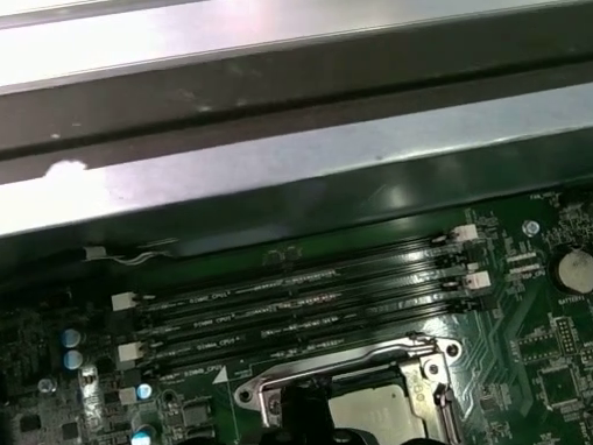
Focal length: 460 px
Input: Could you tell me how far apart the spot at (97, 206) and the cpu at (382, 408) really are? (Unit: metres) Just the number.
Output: 0.171
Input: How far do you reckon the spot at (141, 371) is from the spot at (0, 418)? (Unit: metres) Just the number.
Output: 0.068
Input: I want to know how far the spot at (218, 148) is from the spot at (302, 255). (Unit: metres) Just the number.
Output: 0.152
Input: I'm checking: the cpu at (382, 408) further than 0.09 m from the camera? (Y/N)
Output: Y.
